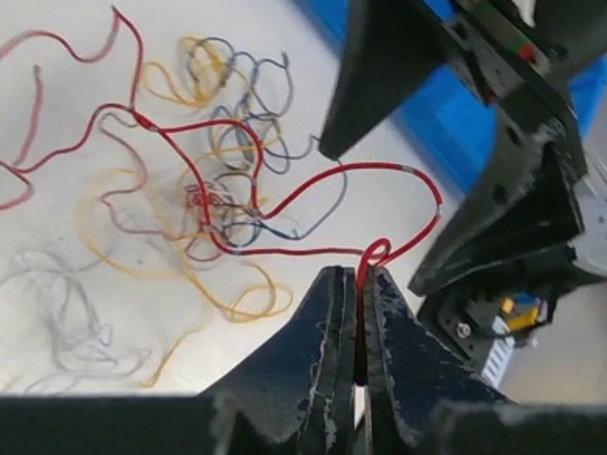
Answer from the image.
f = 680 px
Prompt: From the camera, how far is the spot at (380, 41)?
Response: 30.4 cm

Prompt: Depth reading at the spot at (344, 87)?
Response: 32.1 cm

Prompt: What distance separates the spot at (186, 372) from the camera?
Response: 51.1 cm

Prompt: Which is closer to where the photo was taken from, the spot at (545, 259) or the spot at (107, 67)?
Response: The spot at (107, 67)

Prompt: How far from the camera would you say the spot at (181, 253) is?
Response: 52.7 cm

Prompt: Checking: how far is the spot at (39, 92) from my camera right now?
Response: 49.1 cm

